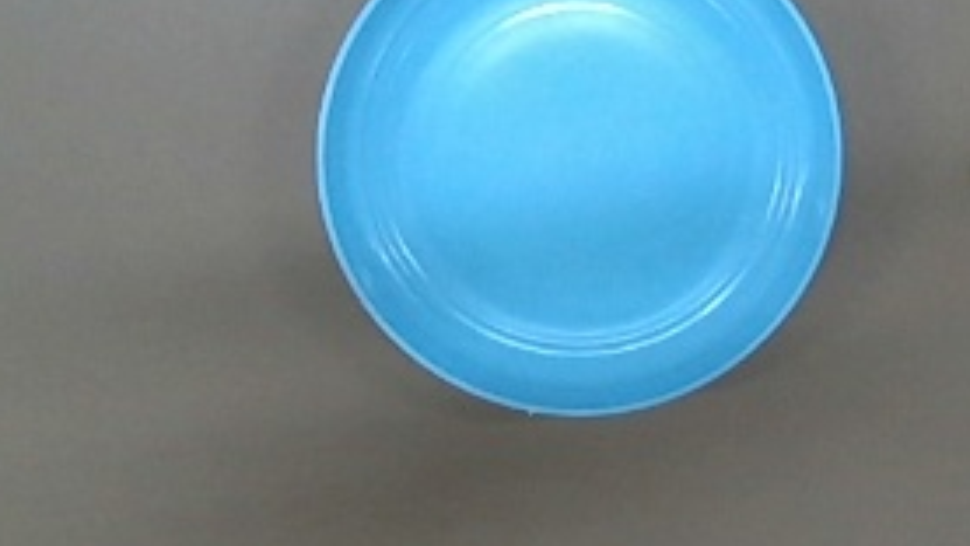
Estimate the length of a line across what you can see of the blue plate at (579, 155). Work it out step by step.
Real size ≈ 19.8 cm
Opposite edges: (316, 157), (842, 157)
Size in pixels = 842 - 316 = 526 px
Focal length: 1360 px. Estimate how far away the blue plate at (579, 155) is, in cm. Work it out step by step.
Distance from the camera = focal length · real size / size in pixels = 1360 · 19.8 / 526 = 51.2 cm
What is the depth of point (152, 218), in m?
0.54
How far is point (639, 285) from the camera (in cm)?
53.4
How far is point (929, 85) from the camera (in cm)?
53.6
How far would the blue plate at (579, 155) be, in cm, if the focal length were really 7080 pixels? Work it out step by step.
Distance from the camera = focal length · real size / size in pixels = 7080 · 19.8 / 526 = 266.5 cm
